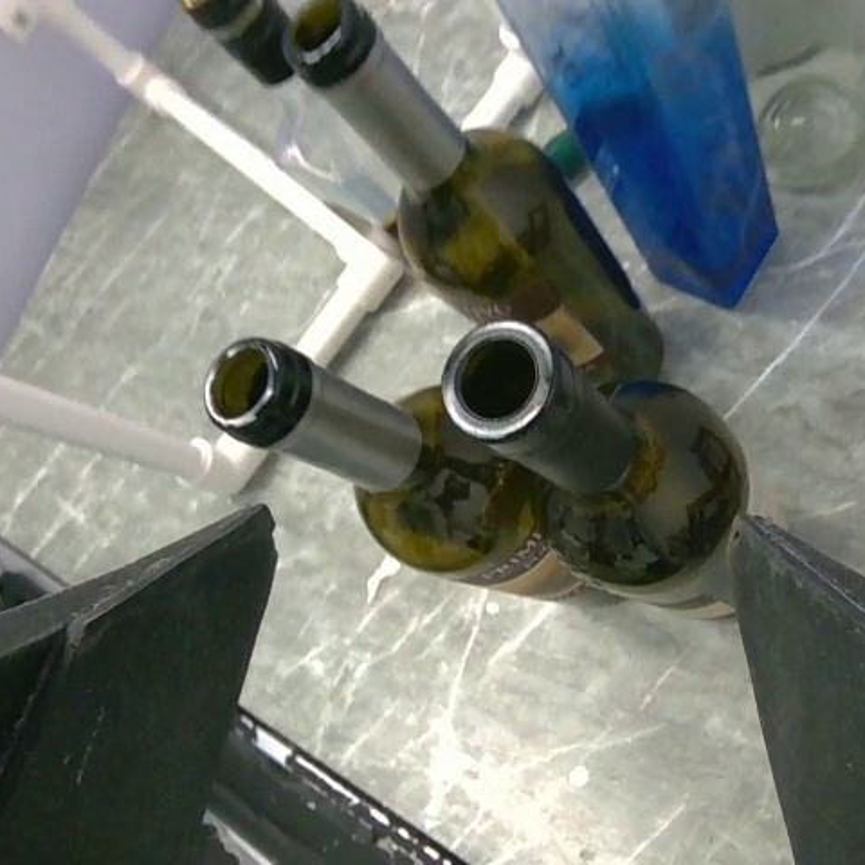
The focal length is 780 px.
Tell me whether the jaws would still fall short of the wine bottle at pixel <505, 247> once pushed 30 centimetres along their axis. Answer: no
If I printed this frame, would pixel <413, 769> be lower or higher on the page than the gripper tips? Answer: lower
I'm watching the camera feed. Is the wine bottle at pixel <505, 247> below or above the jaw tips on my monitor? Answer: above
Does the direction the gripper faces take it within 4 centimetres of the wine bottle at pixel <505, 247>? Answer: no
